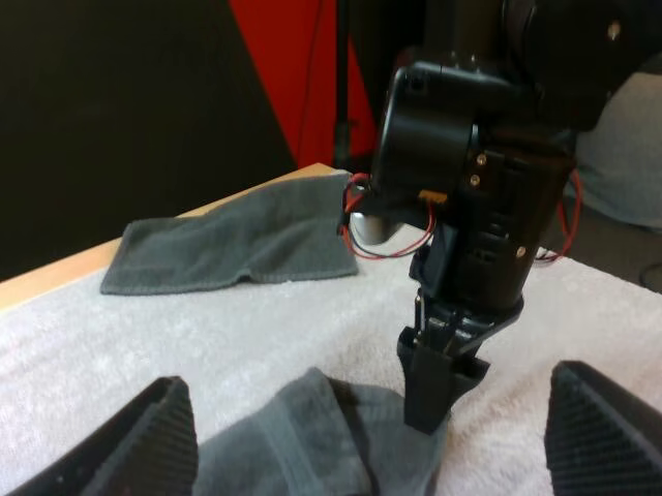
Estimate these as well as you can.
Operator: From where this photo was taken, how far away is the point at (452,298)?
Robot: 14.1 inches
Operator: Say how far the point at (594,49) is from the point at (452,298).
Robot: 6.0 inches
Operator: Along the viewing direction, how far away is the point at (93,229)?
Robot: 48.8 inches
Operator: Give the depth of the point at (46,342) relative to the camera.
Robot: 23.8 inches
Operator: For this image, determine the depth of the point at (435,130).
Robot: 11.6 inches
